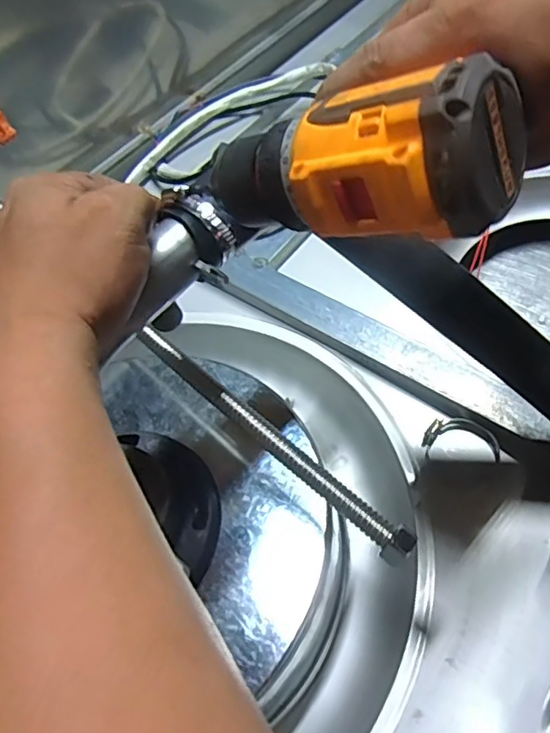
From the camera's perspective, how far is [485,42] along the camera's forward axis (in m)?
0.20

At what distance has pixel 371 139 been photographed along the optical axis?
0.20 metres

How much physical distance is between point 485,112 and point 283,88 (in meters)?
0.61

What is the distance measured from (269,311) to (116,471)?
0.39 m

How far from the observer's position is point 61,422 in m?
0.21

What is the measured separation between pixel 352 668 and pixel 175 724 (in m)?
0.32

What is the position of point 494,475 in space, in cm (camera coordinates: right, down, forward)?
(18.4, 9.1, 45.2)

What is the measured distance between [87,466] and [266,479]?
0.26m

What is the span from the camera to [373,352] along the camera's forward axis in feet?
1.69

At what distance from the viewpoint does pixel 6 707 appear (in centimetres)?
14.7

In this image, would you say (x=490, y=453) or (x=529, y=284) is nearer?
(x=490, y=453)

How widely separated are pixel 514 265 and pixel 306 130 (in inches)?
20.92

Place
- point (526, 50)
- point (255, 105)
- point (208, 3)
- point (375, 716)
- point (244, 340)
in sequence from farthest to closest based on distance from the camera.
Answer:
point (208, 3)
point (255, 105)
point (244, 340)
point (375, 716)
point (526, 50)

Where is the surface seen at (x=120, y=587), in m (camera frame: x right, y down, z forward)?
(-0.045, 0.066, 0.172)

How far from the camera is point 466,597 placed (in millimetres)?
405

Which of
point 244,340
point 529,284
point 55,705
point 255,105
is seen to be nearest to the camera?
point 55,705

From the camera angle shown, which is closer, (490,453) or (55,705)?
(55,705)

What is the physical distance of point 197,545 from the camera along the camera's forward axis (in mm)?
413

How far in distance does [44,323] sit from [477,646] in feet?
1.17

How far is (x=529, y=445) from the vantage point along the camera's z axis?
44.6 cm

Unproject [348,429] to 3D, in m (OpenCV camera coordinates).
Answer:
(0.071, 0.060, 0.530)

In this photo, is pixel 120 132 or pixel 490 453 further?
pixel 120 132

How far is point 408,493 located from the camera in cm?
45.8
